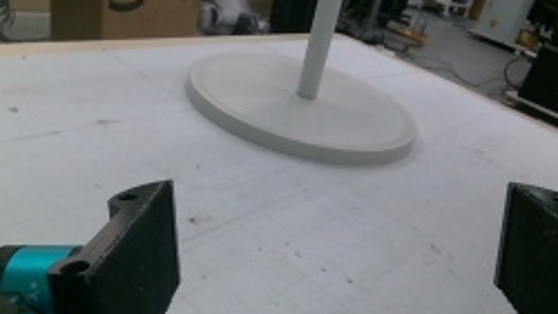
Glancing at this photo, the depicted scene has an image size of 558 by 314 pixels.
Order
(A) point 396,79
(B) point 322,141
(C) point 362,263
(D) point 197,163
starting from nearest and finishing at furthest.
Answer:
(C) point 362,263 < (D) point 197,163 < (B) point 322,141 < (A) point 396,79

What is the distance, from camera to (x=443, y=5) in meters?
4.330

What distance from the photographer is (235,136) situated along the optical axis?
0.365m

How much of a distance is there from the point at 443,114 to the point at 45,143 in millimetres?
403

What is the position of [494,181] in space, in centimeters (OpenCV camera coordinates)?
(18.5, 2.1, 40.9)

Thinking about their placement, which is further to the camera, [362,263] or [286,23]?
[286,23]

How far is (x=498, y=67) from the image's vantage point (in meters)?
3.699

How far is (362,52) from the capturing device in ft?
2.310

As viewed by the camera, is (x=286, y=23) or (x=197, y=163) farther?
(x=286, y=23)

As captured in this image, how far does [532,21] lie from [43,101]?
4.467 meters

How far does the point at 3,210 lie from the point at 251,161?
0.505 feet

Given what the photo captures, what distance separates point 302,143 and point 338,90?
142 millimetres

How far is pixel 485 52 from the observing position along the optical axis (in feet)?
13.215

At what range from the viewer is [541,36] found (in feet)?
12.956

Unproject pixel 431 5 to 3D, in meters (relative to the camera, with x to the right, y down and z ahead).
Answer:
(1.361, -1.344, 4.367)

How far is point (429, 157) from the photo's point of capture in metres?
0.420

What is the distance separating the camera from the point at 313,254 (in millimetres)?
261

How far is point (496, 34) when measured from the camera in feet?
13.619

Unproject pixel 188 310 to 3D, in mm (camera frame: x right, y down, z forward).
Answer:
(-39, 67, 206)

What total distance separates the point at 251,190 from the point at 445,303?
0.132 m

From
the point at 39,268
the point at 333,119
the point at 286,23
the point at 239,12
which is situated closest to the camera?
the point at 39,268

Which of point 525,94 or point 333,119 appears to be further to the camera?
point 525,94

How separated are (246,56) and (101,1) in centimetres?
137.3
